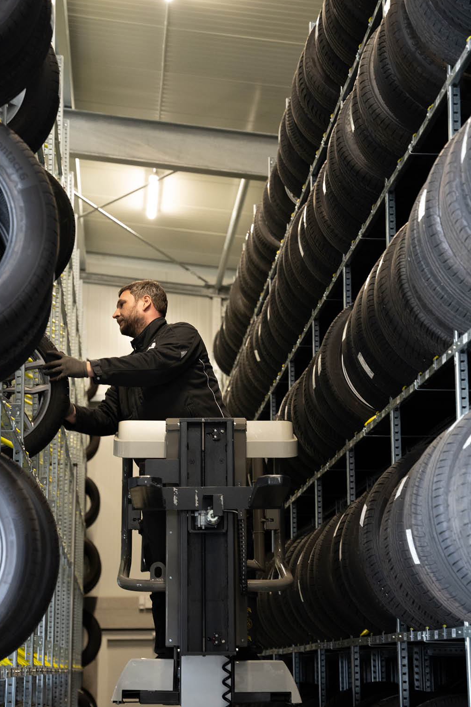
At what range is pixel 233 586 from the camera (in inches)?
147

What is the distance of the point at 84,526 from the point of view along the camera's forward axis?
15.2m

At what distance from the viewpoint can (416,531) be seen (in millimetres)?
3626

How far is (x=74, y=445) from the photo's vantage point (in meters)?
11.7

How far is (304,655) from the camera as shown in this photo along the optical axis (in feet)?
28.4

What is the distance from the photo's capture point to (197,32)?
10.3 m

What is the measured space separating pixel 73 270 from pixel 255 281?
2043mm

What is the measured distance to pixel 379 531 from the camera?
15.1ft

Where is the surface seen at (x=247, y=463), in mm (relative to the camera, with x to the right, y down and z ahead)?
(53, 492, 4079)

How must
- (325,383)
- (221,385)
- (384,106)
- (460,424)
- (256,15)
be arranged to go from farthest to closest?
(221,385) > (256,15) > (325,383) > (384,106) > (460,424)

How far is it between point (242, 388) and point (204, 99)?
3977 mm

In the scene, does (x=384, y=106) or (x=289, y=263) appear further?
(x=289, y=263)

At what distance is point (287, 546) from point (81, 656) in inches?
328

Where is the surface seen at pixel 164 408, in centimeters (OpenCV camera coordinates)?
(-37, 29, 469)

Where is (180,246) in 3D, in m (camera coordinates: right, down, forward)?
(-0.96, -1.87, 15.86)

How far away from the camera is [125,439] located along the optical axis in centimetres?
394

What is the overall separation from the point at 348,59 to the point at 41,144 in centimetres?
264

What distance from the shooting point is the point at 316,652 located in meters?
7.76

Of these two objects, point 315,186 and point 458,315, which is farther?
point 315,186

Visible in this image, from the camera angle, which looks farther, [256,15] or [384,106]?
[256,15]

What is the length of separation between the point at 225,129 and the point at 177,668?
28.3 ft

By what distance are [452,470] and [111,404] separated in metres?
2.44

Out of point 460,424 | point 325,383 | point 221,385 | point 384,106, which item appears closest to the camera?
point 460,424
